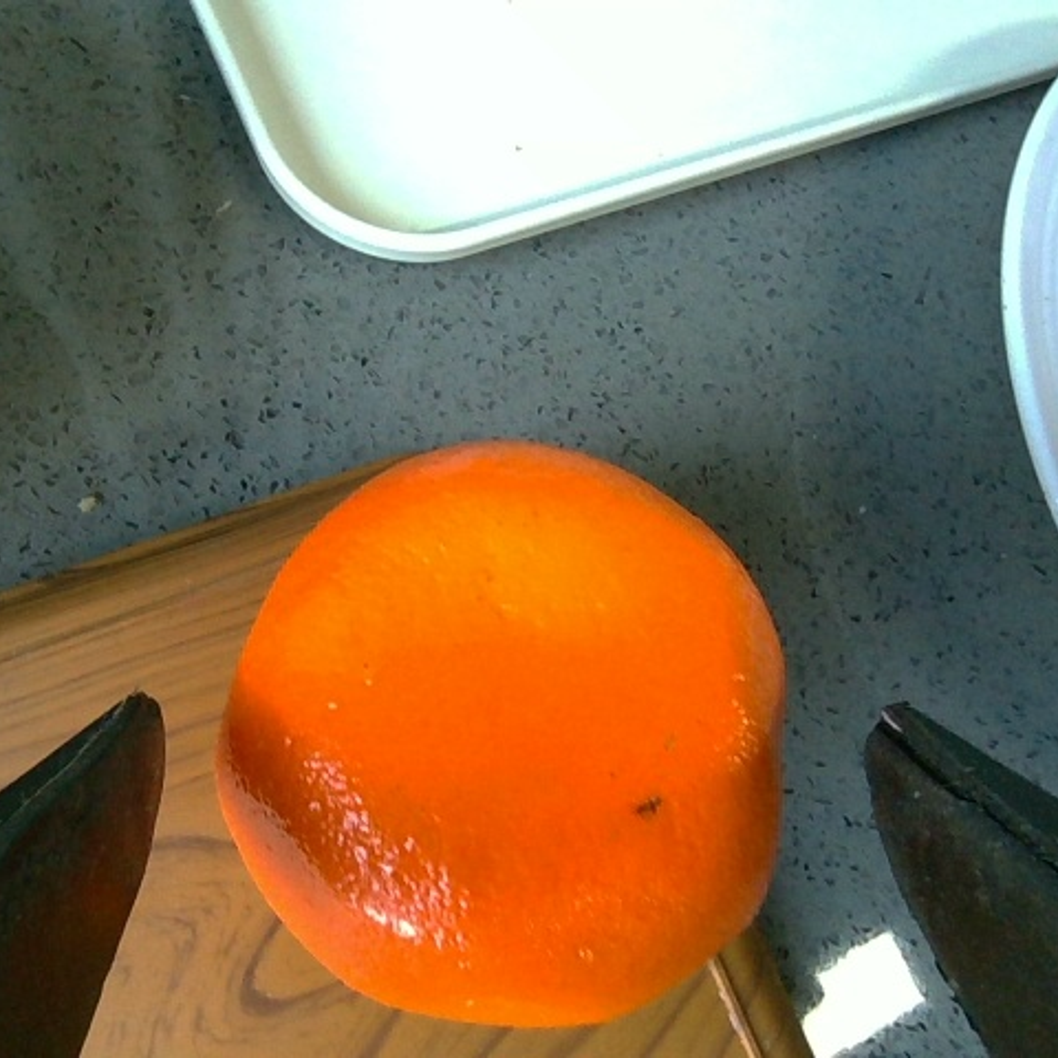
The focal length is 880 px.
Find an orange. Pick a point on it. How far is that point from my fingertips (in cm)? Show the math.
Where the fingertips would meet: pixel (510, 727), depth ~ 10.2 cm
Orange: pixel (501, 761), depth ~ 8.9 cm
Ahead = object depth - fingertip depth = 8.9 - 10.2 = -1.3 cm
Right of the fingertips ~ -0.2 cm
Down from the fingertips ~ 0.1 cm
Total distance = sqrt(ahead**2 + right**2 + down**2) = sqrt((-1.3)**2 + (-0.2)**2 + 0.1**2) = 1.3 cm
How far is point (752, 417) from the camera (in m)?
0.19
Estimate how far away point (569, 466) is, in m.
0.10
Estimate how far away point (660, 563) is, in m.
0.10
